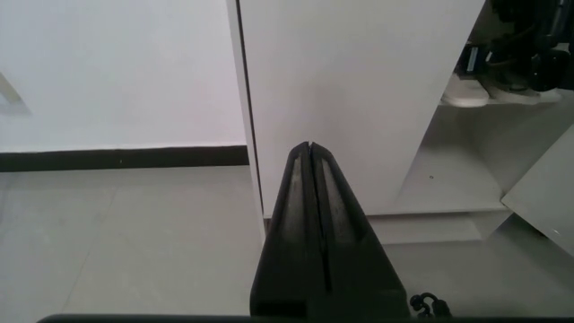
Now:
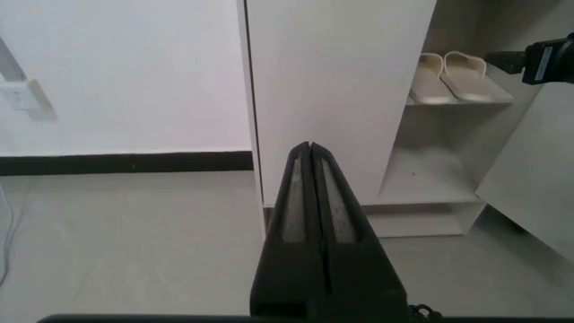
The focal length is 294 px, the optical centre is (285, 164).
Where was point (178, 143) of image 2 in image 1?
[169, 137]
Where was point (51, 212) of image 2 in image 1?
[33, 214]
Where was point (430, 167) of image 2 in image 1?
[451, 169]
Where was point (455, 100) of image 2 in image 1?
[490, 101]
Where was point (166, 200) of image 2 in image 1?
[157, 201]
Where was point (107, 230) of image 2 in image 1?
[94, 235]
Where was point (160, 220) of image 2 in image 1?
[152, 223]
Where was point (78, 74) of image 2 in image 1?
[47, 63]
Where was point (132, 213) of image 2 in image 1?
[121, 216]
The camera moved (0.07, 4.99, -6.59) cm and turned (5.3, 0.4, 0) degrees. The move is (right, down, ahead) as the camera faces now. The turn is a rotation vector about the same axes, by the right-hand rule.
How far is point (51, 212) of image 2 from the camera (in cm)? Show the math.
Same point in image 1: (33, 214)
Lens distortion: small
Without the rotation = (33, 214) rotated by (-5.3, -0.4, 0) degrees = (24, 243)
Shift in y = 243 − 212 = 31 px
Pixels from centre = 243 − 164 = 79 px
Depth = (focal length × move down − pixels from centre × move ahead) / shift = (294 × 4.99 − 79 × (-6.59)) / 31 = (1467.06 − (-520.61)) / 31 = 1987.67 / 31 = 64.1 cm
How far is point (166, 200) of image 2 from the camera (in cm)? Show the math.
Same point in image 1: (157, 201)
Lens distortion: small
Without the rotation = (157, 201) rotated by (-5.3, -0.4, 0) degrees = (152, 229)
Shift in y = 229 − 200 = 29 px
Pixels from centre = 229 − 164 = 65 px
Depth = (focal length × move down − pixels from centre × move ahead) / shift = (294 × 4.99 − 65 × (-6.59)) / 29 = (1467.06 − (-428.35)) / 29 = 1895.41 / 29 = 65.4 cm
